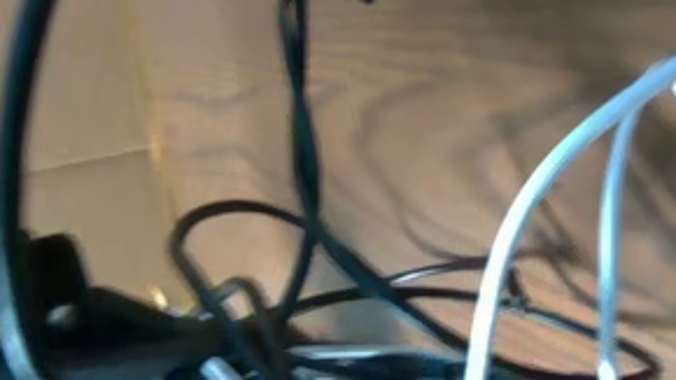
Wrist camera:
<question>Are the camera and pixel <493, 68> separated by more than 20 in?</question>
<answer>No.</answer>
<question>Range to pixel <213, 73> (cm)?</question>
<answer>Its depth is about 67.1 cm.</answer>
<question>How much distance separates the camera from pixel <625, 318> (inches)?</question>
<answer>10.2 in, roughly.</answer>
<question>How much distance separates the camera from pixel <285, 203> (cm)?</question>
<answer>The camera is 57.7 cm from pixel <285, 203>.</answer>
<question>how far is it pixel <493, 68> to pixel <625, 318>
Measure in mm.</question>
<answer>Around 110 mm.</answer>
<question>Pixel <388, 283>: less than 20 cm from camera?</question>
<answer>No.</answer>
